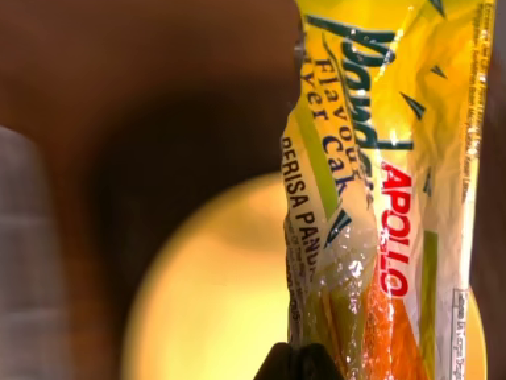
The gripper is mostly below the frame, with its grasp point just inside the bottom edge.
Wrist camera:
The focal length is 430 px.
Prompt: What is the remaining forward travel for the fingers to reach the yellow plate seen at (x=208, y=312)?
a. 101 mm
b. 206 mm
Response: a.

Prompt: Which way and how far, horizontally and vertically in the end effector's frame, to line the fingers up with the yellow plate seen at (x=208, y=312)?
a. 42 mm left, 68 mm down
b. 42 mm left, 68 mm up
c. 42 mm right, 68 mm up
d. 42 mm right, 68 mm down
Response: a.

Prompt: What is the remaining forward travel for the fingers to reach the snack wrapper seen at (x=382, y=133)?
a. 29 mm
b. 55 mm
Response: a.

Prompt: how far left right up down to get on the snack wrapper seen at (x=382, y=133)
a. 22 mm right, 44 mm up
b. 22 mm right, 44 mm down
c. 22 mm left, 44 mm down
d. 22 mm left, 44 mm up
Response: a.

